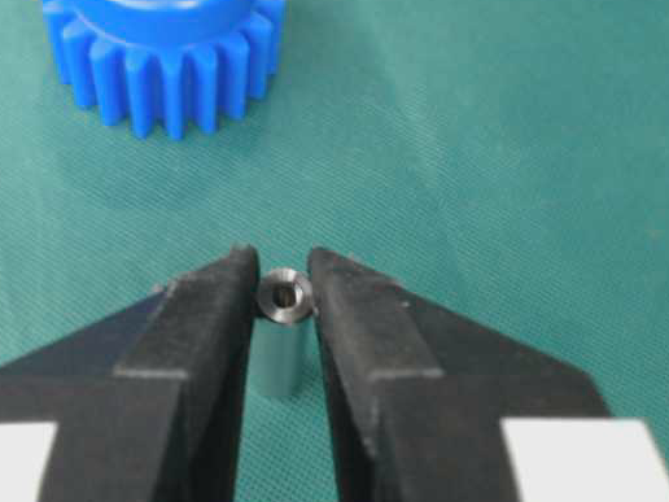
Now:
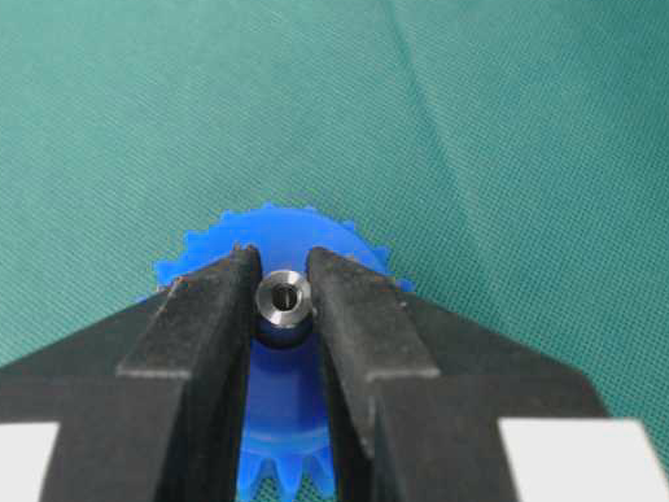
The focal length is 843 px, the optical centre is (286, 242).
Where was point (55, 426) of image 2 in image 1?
on the gripper
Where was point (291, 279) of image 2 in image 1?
moved
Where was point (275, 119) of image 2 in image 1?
out of view
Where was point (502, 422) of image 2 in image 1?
on the gripper
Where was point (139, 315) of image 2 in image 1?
on the gripper
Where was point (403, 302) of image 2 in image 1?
on the gripper
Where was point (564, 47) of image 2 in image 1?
out of view
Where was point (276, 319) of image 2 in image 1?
moved
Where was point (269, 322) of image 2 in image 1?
moved
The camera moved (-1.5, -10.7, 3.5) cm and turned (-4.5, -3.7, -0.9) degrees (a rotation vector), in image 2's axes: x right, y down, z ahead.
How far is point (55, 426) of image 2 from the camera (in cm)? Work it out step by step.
Same point in image 1: it moves with the camera, so can't triangulate
Estimated depth: about 7.9 cm
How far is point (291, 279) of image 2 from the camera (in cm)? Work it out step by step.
Same point in image 1: it moved, so can't triangulate
Estimated depth: about 14.7 cm
